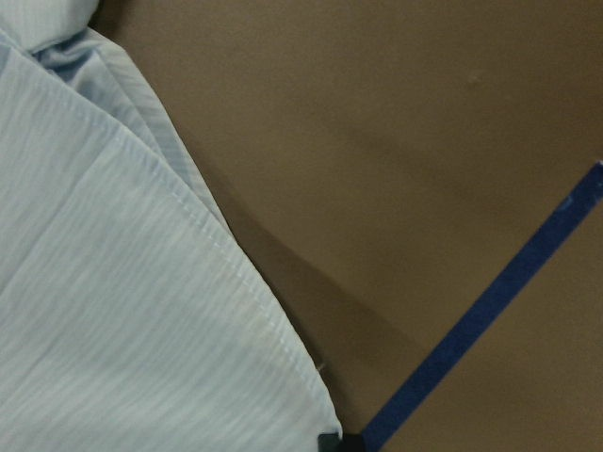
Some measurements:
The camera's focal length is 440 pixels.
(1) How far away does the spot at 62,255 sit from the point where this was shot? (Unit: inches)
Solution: 7.3
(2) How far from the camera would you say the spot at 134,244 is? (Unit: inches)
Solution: 7.1
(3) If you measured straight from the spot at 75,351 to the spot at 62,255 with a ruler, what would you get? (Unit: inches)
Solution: 1.6
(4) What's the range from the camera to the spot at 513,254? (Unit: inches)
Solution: 6.5
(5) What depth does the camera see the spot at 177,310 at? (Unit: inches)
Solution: 7.0
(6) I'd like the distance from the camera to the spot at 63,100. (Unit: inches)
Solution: 7.1
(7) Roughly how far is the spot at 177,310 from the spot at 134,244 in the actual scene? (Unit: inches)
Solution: 1.3
